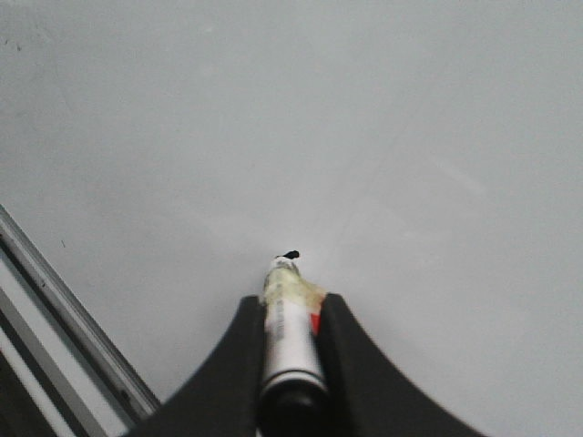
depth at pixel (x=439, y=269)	0.17 m
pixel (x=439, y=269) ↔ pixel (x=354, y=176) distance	0.05 m
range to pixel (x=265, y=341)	0.10 m
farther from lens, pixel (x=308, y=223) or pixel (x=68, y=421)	Pixel (x=68, y=421)
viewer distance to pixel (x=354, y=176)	0.19 m
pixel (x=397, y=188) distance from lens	0.18 m
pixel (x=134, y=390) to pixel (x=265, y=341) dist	0.22 m
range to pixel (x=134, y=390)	0.28 m
